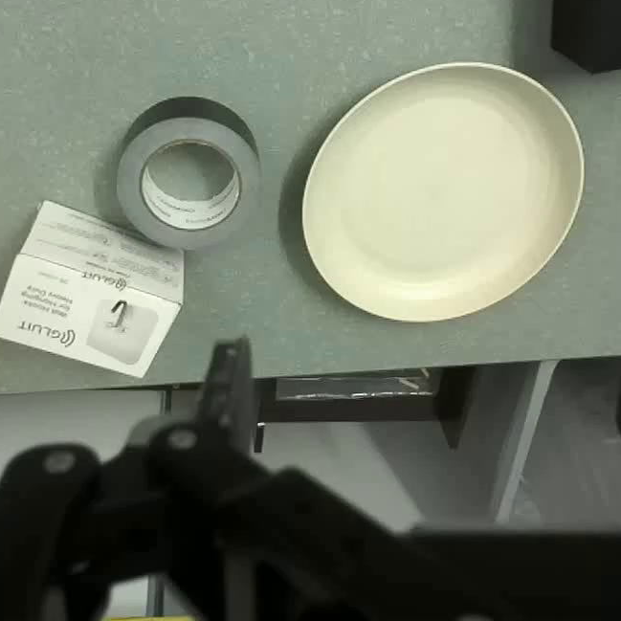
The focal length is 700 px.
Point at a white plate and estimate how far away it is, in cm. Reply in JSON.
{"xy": [445, 179], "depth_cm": 63.7}
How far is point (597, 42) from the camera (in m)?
0.520
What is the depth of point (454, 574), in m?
0.078
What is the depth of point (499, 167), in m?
0.636
